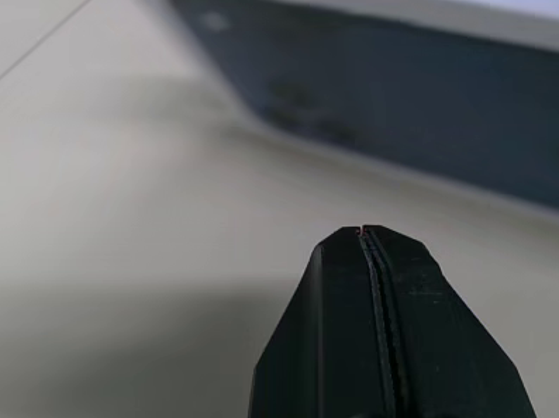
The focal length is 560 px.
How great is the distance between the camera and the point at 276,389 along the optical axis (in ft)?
0.210

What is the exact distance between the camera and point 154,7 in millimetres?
143

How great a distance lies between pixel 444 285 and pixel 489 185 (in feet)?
0.287

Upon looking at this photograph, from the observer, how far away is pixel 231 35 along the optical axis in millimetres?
138

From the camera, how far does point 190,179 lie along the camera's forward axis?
17.4cm

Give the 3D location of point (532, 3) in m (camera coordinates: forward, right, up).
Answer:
(0.091, 0.043, 0.035)

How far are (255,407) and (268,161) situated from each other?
0.118 m

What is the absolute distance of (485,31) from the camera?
0.326 feet

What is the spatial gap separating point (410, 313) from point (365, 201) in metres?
0.095

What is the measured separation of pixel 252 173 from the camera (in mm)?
173

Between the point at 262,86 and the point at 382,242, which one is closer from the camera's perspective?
the point at 382,242

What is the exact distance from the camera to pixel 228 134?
0.185 m

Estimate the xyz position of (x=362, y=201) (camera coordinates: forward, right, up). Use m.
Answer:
(0.161, 0.024, 0.002)

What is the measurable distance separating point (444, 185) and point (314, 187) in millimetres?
38

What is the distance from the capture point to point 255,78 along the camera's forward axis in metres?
0.155

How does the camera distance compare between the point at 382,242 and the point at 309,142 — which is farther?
the point at 309,142

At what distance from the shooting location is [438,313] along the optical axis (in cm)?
6.8

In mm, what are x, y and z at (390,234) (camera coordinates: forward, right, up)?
(85, 17, -4)

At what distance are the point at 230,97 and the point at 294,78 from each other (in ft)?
0.118
